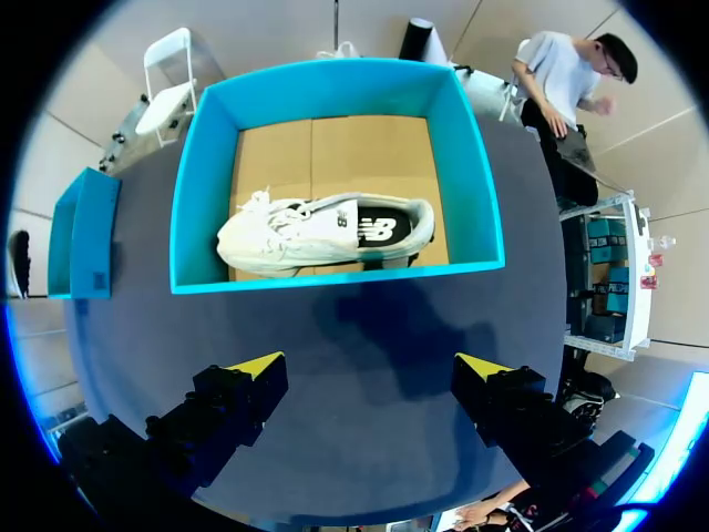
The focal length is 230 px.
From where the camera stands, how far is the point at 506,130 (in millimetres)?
393

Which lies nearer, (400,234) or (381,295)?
(400,234)

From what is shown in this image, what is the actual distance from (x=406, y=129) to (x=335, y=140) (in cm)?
12.9

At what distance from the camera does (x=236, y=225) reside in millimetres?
263

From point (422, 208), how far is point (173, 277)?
0.285m

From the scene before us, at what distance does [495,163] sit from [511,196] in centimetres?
7.4

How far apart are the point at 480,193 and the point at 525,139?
36.1 centimetres

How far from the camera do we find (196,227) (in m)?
0.237

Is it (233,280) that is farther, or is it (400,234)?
(233,280)

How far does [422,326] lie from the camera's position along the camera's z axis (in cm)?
35.6

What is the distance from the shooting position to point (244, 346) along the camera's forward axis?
12.93 inches

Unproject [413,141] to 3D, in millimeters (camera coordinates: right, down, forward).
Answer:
(76, -231, 360)

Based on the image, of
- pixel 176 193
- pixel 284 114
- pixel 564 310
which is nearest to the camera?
pixel 176 193

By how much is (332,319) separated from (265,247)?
151 millimetres

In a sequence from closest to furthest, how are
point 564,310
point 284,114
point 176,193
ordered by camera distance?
point 176,193 < point 284,114 < point 564,310

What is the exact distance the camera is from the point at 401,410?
1.144 ft

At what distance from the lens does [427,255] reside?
35.8 cm

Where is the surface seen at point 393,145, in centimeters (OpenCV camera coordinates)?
(4.0, -21.7, 35.7)

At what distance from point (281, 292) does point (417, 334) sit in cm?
22.0

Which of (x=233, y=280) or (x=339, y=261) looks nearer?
(x=339, y=261)

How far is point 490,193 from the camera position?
0.227m

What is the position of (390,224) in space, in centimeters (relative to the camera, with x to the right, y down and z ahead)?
(2.6, -6.2, 29.8)

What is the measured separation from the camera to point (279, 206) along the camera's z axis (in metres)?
0.248
